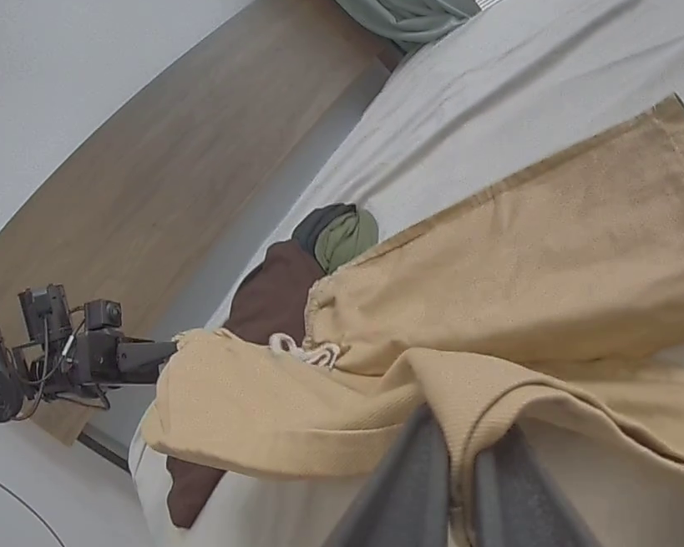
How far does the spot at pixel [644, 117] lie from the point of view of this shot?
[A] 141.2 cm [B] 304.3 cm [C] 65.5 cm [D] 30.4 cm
[D] 30.4 cm
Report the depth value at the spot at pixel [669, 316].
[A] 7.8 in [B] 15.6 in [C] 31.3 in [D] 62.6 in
[A] 7.8 in
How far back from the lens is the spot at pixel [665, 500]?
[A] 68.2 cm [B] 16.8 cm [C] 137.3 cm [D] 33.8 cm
[B] 16.8 cm
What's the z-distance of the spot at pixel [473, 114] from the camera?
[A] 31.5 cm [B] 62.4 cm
[B] 62.4 cm
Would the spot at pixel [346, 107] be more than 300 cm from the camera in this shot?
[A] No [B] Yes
[A] No
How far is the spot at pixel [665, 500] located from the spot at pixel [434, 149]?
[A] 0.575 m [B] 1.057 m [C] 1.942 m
[A] 0.575 m
